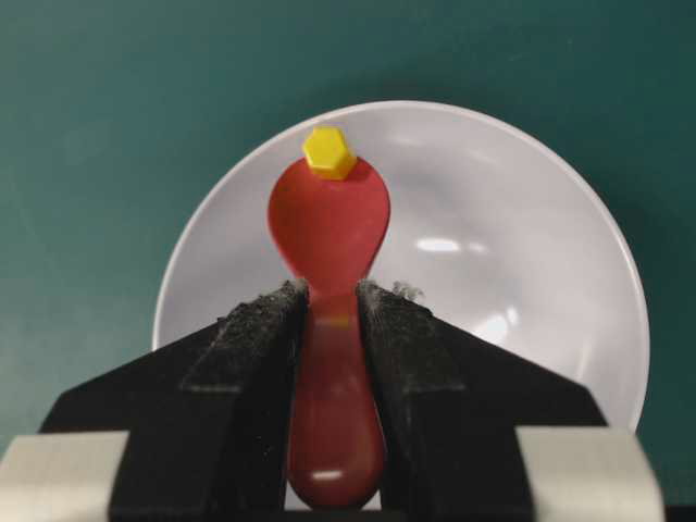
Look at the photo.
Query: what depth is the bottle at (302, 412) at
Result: No bottle in view
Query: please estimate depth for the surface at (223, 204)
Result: About 9.6 inches
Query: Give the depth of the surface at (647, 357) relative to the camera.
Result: About 7.9 inches
